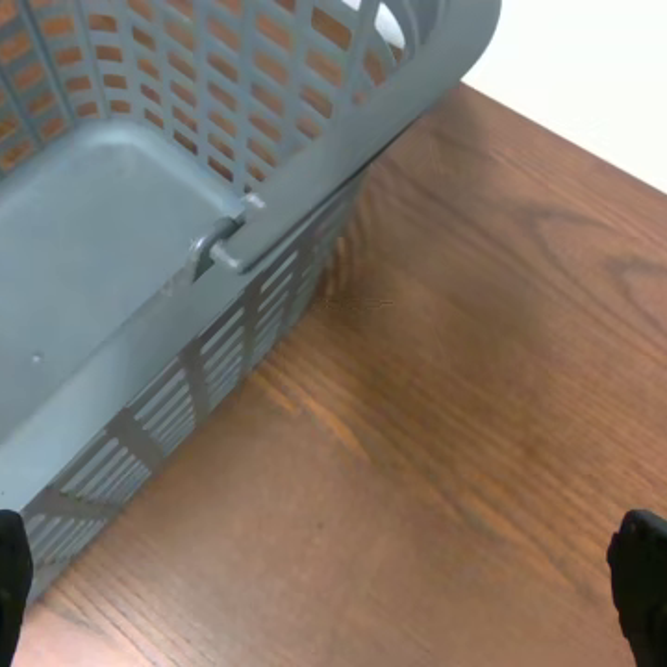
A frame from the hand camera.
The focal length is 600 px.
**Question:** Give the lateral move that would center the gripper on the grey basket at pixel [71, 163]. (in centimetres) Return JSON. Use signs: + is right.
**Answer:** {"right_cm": -18.9}

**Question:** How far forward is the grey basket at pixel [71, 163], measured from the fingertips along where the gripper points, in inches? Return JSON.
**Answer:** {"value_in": 15.7}

